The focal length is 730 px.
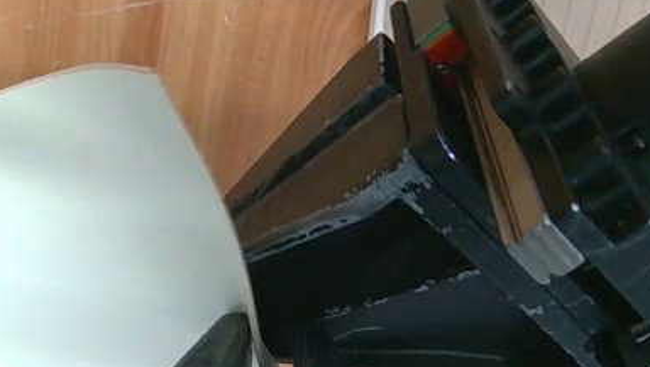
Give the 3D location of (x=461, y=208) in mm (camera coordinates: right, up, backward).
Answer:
(20, -4, -109)

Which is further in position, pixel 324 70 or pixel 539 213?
pixel 324 70

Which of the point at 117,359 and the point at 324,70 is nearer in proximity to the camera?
the point at 117,359

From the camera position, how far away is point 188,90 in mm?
273

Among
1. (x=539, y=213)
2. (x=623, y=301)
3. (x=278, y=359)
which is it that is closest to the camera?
(x=539, y=213)

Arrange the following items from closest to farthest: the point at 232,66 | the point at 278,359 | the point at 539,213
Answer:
the point at 539,213 < the point at 278,359 < the point at 232,66

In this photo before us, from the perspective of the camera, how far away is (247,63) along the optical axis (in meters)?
0.277

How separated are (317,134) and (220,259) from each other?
30 mm

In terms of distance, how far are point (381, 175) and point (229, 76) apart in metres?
0.176

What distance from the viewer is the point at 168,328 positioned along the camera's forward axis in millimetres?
147

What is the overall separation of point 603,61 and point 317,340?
0.069 m

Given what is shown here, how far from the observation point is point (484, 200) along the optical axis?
10.7 centimetres

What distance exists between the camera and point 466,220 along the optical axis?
0.359 ft

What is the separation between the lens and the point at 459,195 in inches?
4.27

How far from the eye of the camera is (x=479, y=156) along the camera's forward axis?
0.109 m

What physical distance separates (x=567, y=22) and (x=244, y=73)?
139 millimetres

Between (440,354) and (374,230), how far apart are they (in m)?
0.036

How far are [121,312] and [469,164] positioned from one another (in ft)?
0.274

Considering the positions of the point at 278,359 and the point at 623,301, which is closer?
the point at 623,301

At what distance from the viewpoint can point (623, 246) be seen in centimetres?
9.0

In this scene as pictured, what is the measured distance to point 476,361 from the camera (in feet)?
0.483

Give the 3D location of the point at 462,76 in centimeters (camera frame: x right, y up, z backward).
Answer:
(2.3, 1.8, -12.4)

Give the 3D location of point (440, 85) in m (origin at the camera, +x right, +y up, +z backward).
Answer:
(0.019, 0.016, -0.122)
